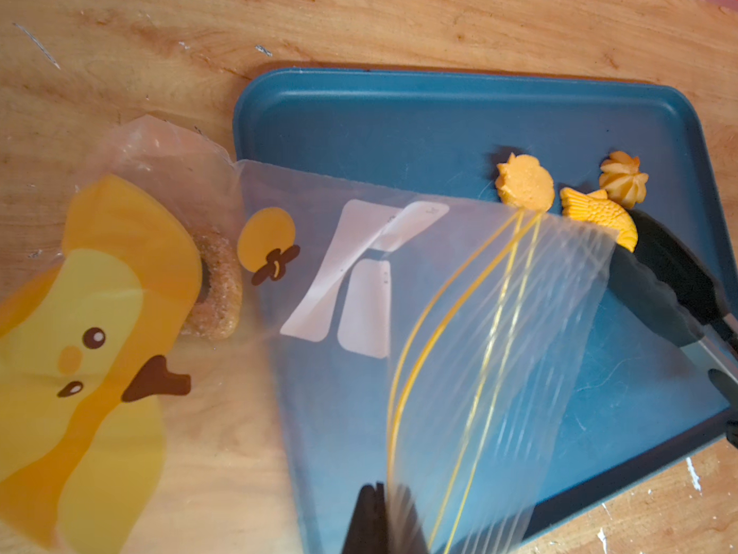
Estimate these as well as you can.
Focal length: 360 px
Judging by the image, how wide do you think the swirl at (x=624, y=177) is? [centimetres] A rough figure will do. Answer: 4 centimetres
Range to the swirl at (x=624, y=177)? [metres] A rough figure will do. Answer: 0.27 metres
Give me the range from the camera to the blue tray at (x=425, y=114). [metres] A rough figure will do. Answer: 0.23 metres
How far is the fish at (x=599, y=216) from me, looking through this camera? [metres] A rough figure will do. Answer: 0.25 metres
